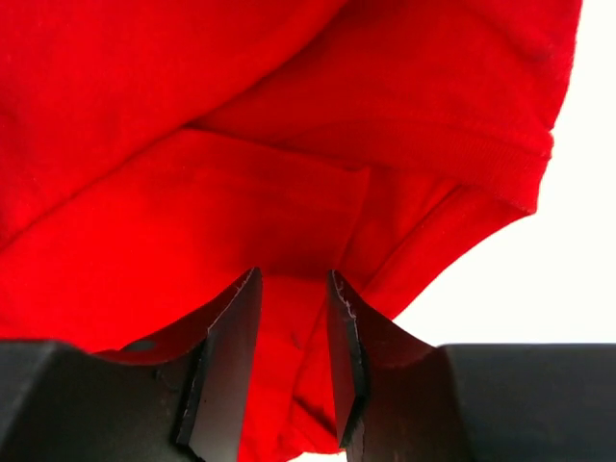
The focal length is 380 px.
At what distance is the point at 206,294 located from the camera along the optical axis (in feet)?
0.55

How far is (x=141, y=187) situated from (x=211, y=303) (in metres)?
0.07

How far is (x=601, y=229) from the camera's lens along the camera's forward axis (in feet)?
0.43

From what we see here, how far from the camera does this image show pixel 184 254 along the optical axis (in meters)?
0.16

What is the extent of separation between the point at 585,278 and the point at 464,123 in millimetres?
82

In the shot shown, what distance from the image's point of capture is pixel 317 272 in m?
0.15

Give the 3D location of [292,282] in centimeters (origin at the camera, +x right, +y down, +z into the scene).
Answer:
(-0.7, 1.9, 15.8)

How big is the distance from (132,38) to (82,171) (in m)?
0.06

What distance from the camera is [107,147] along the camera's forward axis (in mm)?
138

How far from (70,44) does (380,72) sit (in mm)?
101

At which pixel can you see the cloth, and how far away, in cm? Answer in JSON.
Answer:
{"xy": [294, 279], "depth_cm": 15.8}

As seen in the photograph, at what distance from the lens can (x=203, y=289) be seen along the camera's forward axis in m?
0.17

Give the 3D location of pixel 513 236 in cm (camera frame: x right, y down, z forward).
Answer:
(7.6, 0.0, 13.8)

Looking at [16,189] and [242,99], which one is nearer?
[242,99]

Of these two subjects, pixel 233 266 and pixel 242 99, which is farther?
pixel 233 266

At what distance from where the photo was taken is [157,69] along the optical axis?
0.403 feet

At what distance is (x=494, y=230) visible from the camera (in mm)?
138

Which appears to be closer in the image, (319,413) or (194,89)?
(194,89)
